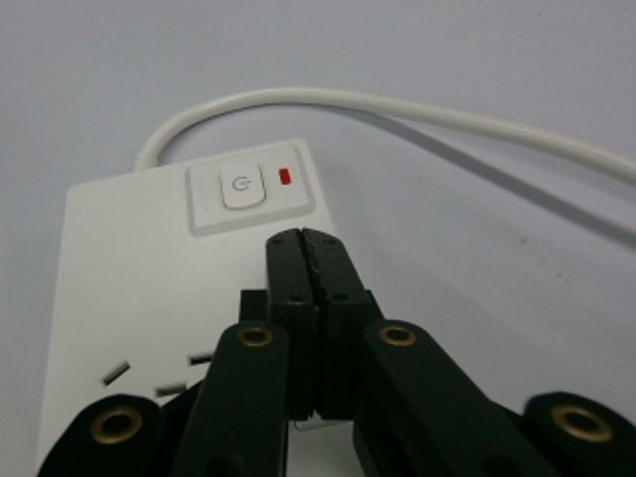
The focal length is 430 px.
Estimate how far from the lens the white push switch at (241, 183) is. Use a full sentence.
From the viewpoint of this photo, the white push switch at (241, 183) is 13.5 cm away.

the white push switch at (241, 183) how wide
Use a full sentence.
The true width of the white push switch at (241, 183) is 1.2 cm.

